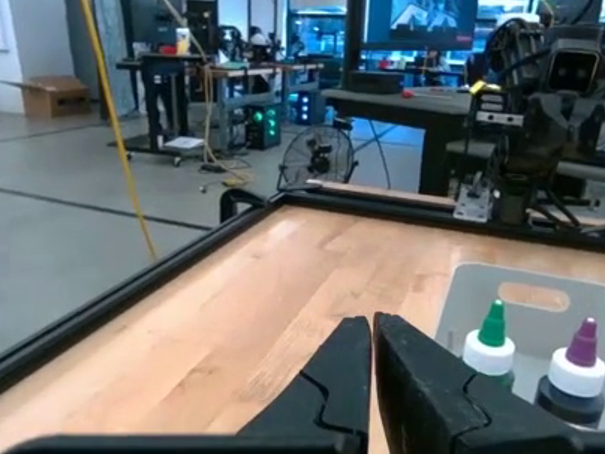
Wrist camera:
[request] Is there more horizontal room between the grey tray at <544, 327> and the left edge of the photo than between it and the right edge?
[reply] yes
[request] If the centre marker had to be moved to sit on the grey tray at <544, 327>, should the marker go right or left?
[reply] right
